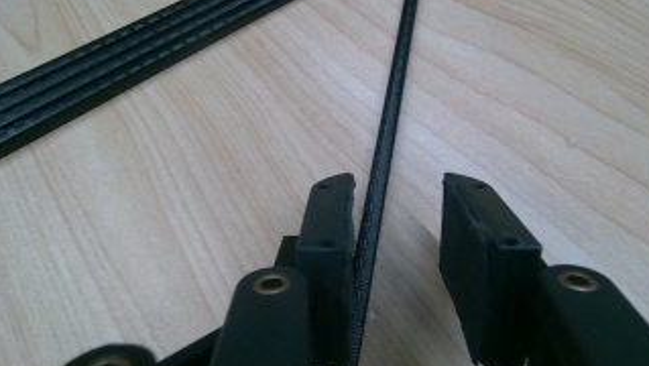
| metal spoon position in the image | Not in frame. |
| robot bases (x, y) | Robot bases not found. |
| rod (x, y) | [397, 66] |
